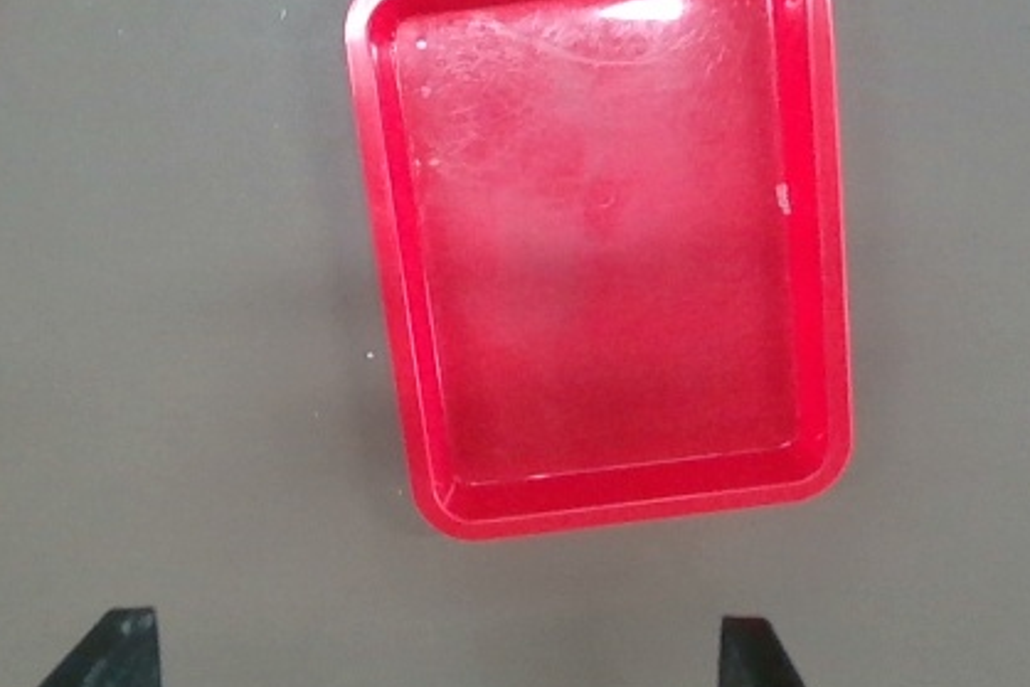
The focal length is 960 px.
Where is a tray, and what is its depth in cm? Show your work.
Position in the image: (604, 225)
Opposite edges: (377, 262), (841, 204)
Size in the image = sqrt((841 - 377)^2 + (262 - 204)^2) = 468 px
Real size ≈ 26.3 cm
Depth = focal length * real size / size in the image = 960 * 26.3 / 468 = 53.9 cm
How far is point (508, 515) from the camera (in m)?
0.57
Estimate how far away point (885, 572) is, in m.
0.61
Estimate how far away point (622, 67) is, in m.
0.54
